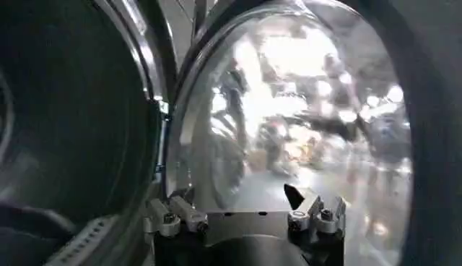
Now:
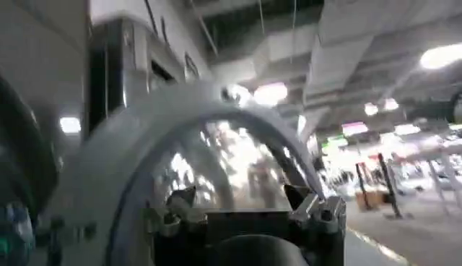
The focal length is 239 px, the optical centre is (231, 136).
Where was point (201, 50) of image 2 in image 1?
out of view
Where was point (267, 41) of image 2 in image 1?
out of view
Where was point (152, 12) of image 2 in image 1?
out of view
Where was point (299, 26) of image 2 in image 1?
out of view
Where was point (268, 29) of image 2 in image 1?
out of view
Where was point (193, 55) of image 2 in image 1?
out of view
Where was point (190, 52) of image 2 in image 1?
out of view
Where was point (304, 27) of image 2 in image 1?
out of view
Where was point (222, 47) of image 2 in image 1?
out of view
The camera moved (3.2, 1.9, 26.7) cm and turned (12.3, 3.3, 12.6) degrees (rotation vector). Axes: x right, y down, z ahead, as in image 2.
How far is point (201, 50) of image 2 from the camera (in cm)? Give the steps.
In image 1: out of view, so can't triangulate
Estimated depth ≈ 498.9 cm
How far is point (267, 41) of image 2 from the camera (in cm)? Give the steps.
In image 1: out of view, so can't triangulate
Estimated depth ≈ 545.8 cm
